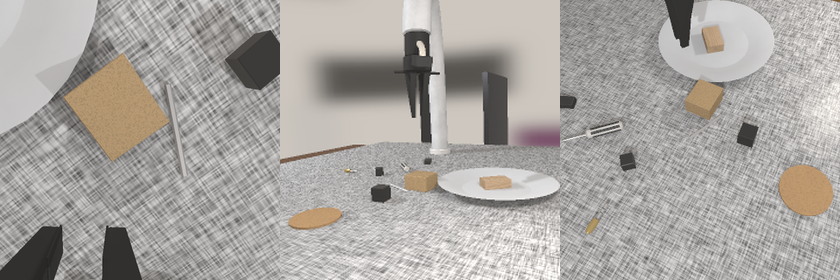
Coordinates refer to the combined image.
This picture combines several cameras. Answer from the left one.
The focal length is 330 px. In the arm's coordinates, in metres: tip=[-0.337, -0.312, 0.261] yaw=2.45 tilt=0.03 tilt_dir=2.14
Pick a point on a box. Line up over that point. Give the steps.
Box: pixel (116, 108)
Where the gripper would land: (102, 140)
Offset right in the picture ≈ 0.012 m
Offset up in the picture ≈ 0.032 m
Picture right, in the arm's axes = (cos(yaw), sin(yaw)) = (cos(2.45), sin(2.45)) = (-0.770, 0.638)
Picture up, in the arm's axes = (-sin(yaw), cos(yaw)) = (-0.638, -0.770)
Move = offset right × picture right + offset up × picture up = 0.012 × (-0.770, 0.638) + 0.032 × (-0.638, -0.770) = (-0.030, -0.017) m
Goal = tip + move = (-0.337, -0.312) + (-0.030, -0.017) = (-0.367, -0.329) m
Distance to move = √((-0.030)² + (-0.017)²) = 0.034 m
Lined up already (within 0.02 m)? 0.034 ≥ 0.02, so no
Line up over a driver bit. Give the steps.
Driver bit: pixel (175, 129)
Where the gripper would land: (102, 140)
Offset right in the picture ≈ 0.063 m
Offset up in the picture ≈ 0.010 m
Picture right, in the arm's axes = (cos(yaw), sin(yaw)) = (cos(2.45), sin(2.45)) = (-0.770, 0.638)
Picture up, in the arm's axes = (-sin(yaw), cos(yaw)) = (-0.638, -0.770)
Move = offset right × picture right + offset up × picture up = 0.063 × (-0.770, 0.638) + 0.010 × (-0.638, -0.770) = (-0.055, 0.032) m
Goal = tip + move = (-0.337, -0.312) + (-0.055, 0.032) = (-0.392, -0.280) m
Distance to move = √((-0.055)² + 0.032²) = 0.064 m
Lined up already (within 0.02 m)? 0.064 ≥ 0.02, so no
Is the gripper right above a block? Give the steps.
Block: pixel (259, 60)
Where the gripper would land: (102, 140)
Offset right in the picture ≈ 0.119 m
Offset up in the picture ≈ 0.067 m
Picture right, in the arm's axes = (cos(yaw), sin(yaw)) = (cos(2.45), sin(2.45)) = (-0.770, 0.638)
Picture up, in the arm's axes = (-sin(yaw), cos(yaw)) = (-0.638, -0.770)
Move = offset right × picture right + offset up × picture up = 0.119 × (-0.770, 0.638) + 0.067 × (-0.638, -0.770) = (-0.134, 0.024) m
Goal = tip + move = (-0.337, -0.312) + (-0.134, 0.024) = (-0.471, -0.288) m
Distance to move = √((-0.134)² + 0.024²) = 0.136 m
Lined up (within 0.02 m)? 0.136 ≥ 0.02, so no
